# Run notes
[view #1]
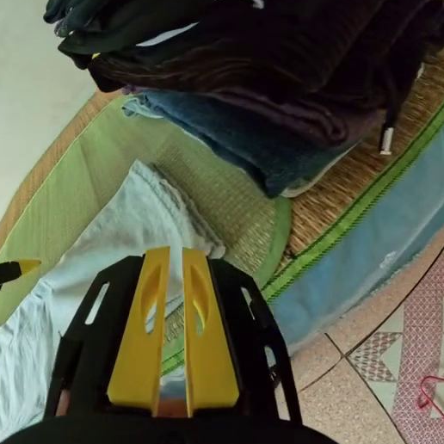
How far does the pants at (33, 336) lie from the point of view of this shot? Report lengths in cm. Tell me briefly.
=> Maybe 38.4 cm.
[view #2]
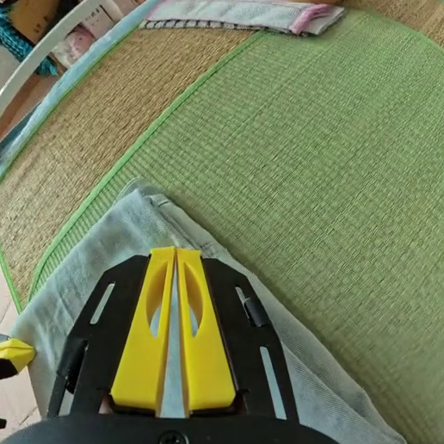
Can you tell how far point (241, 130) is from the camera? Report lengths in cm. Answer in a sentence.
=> It's 31.3 cm away.
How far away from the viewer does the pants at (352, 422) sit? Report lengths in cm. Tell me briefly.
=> 17.0 cm.
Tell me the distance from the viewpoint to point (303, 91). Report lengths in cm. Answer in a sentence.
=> Point (303, 91) sits about 30.9 cm away.
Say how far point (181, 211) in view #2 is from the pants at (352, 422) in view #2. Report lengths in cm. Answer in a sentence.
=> It comes to 28.8 cm.
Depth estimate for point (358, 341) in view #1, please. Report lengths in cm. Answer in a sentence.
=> The camera is 72.0 cm from point (358, 341) in view #1.
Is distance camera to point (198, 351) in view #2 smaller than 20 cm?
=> Yep.
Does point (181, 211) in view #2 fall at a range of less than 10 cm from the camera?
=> Nope.
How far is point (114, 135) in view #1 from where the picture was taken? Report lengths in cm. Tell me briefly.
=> Estimated at 59.5 cm.
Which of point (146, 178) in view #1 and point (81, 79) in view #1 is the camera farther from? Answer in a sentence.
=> Point (81, 79) in view #1 is farther.
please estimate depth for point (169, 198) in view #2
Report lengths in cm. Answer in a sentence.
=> The depth is 30.1 cm.
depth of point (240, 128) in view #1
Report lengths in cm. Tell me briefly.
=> Roughly 24.2 cm.
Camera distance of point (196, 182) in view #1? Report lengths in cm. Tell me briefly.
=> Looks like 36.7 cm.
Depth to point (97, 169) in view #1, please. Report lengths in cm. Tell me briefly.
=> Roughly 55.0 cm from the viewpoint.
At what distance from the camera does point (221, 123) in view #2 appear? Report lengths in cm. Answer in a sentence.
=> It's about 32.4 cm away.
